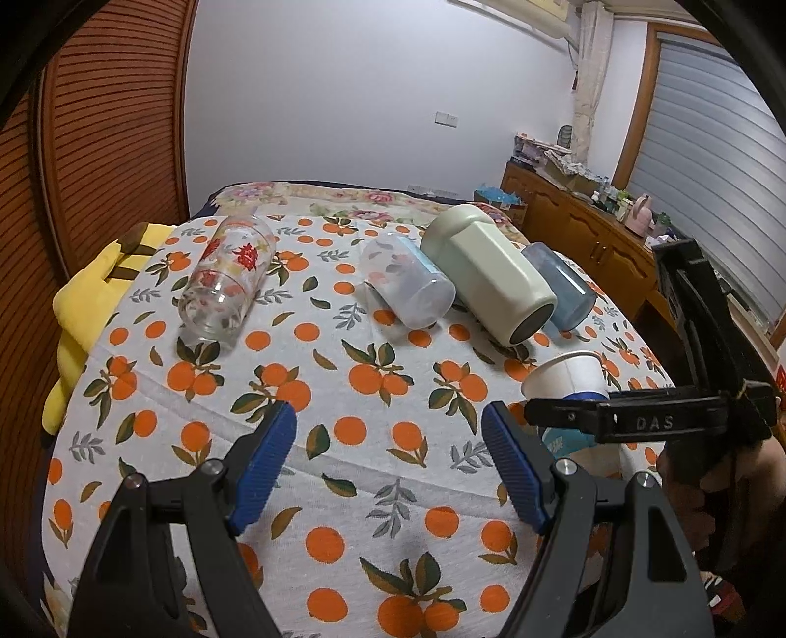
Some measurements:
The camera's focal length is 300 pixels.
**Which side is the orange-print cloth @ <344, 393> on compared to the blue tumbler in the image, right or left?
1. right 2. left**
2

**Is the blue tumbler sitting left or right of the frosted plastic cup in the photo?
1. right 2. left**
1

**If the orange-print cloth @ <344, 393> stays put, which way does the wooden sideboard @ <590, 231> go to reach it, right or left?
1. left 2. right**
1

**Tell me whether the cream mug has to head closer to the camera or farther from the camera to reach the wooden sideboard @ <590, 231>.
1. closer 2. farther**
2

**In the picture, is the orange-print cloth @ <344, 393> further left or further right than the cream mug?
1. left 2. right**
1

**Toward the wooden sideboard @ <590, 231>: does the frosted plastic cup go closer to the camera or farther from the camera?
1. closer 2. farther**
2

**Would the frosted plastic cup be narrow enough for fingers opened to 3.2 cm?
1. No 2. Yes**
1

